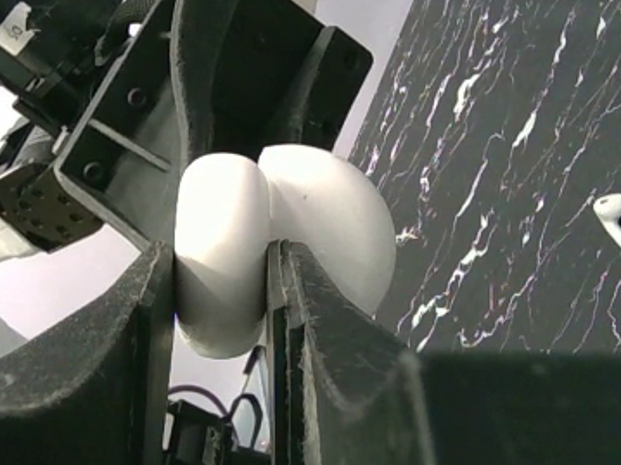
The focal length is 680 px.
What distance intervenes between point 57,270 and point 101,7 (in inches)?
25.28

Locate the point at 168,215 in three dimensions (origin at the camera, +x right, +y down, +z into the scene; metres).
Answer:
(-0.041, -0.005, 0.194)

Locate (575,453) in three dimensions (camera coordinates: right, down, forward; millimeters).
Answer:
(12, 10, 34)

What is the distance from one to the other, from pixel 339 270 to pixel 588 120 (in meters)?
0.311

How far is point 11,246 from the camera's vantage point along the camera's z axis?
0.378 m

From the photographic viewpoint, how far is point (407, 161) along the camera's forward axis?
65.9 centimetres

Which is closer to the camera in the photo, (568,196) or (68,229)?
(68,229)

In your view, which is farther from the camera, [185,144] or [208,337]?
[185,144]

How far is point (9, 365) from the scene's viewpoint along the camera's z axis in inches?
3.11

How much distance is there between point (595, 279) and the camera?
14.18 inches

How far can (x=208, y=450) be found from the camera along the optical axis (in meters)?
0.624

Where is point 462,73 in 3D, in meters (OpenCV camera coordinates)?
(0.133, -0.140, 0.600)

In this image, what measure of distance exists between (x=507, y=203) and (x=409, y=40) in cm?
36.7

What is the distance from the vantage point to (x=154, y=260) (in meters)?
0.126

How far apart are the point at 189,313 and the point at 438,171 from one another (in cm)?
47.0

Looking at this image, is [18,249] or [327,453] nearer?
[327,453]

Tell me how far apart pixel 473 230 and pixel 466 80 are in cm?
16.2

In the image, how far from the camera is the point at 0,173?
0.345 meters

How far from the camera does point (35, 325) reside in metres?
0.877

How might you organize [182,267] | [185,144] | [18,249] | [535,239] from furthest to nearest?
1. [535,239]
2. [18,249]
3. [185,144]
4. [182,267]

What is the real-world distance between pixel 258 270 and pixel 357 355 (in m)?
0.057

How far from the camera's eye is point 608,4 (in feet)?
1.393

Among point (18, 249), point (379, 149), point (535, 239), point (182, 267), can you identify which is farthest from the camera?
point (379, 149)
